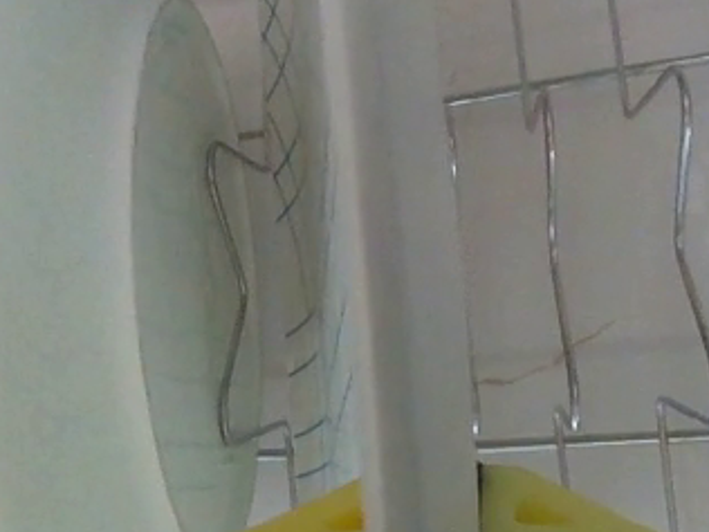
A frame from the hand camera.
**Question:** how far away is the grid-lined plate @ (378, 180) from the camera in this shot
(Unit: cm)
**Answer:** Roughly 5.7cm.

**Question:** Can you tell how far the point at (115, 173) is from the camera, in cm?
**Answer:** Roughly 14.8cm.

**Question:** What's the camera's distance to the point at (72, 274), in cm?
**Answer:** Roughly 13.7cm.

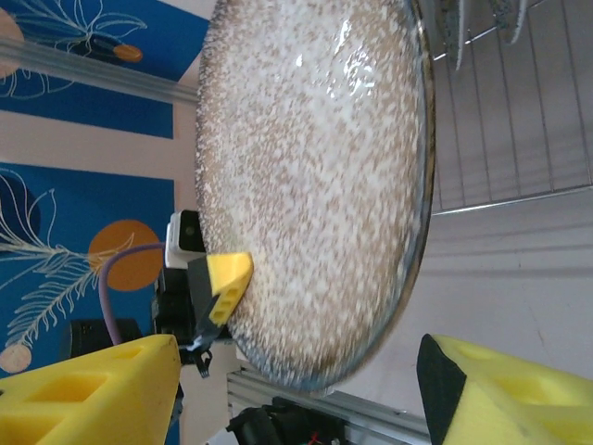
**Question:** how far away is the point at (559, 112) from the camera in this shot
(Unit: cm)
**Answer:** Roughly 35.5cm.

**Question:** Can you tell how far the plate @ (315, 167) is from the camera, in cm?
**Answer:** Roughly 20.4cm.

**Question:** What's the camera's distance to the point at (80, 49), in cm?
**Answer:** Roughly 77.9cm.

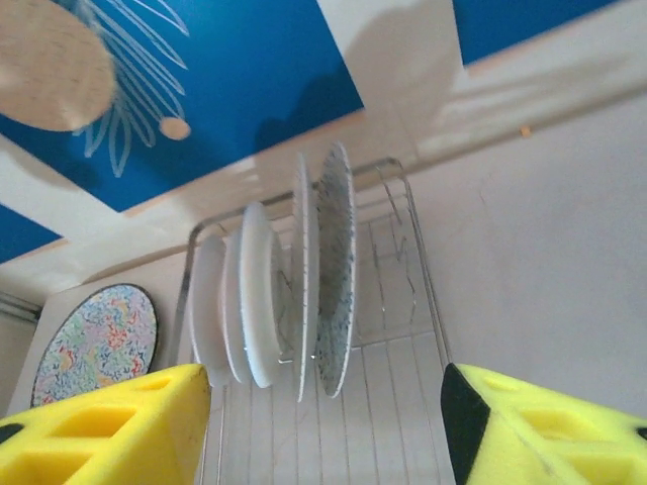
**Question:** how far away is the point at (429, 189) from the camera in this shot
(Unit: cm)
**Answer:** Roughly 55.6cm.

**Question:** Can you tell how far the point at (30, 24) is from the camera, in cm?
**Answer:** Roughly 38.5cm.

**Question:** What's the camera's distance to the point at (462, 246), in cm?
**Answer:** Roughly 49.2cm.

